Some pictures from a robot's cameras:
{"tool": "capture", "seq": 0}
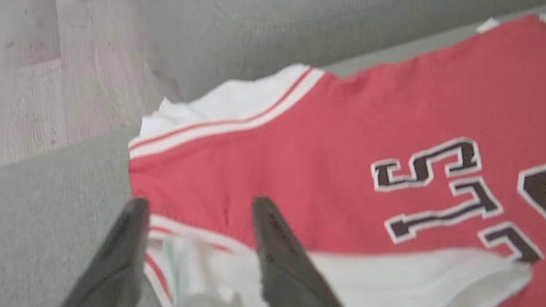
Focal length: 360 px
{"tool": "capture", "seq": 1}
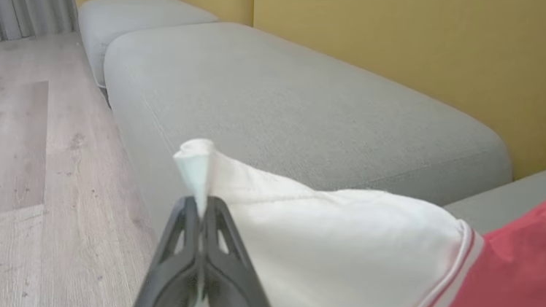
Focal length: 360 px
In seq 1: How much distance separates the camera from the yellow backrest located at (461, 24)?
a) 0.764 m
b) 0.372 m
a
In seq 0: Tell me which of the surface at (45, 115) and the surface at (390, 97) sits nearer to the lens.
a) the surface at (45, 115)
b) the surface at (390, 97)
b
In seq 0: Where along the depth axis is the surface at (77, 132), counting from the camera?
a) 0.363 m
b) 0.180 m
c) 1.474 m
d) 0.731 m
d
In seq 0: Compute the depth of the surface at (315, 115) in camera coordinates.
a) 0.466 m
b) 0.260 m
b
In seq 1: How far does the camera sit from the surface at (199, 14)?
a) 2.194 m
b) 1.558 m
b
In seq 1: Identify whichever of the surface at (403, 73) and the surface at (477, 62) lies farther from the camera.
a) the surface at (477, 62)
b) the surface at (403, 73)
b
